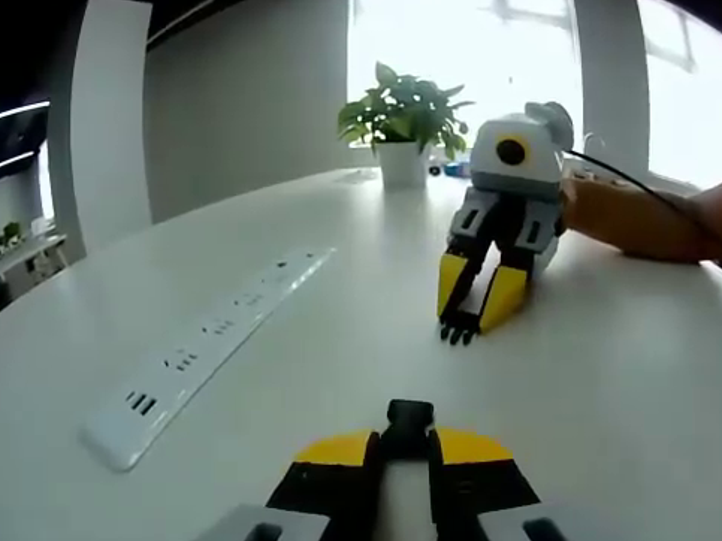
1. In this photo, does the spot at pixel (494, 429) lie less than 12 inches from the point the shot was taken from? Return JSON.
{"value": true}
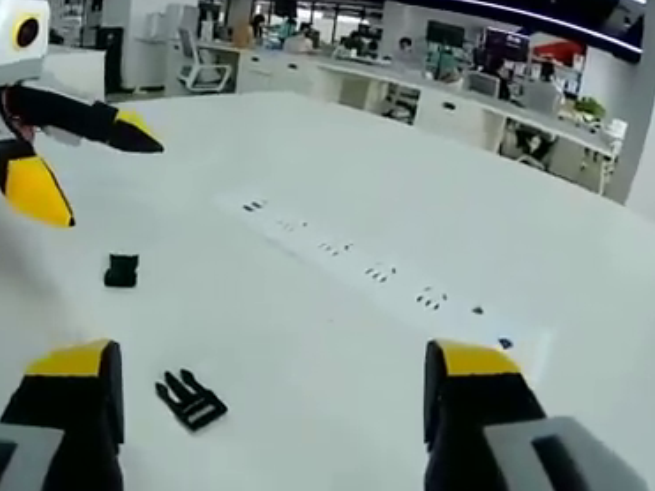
2. In this photo, does the spot at pixel (539, 36) lie less than 100 inches from the point the shot was taken from? Return JSON.
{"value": false}
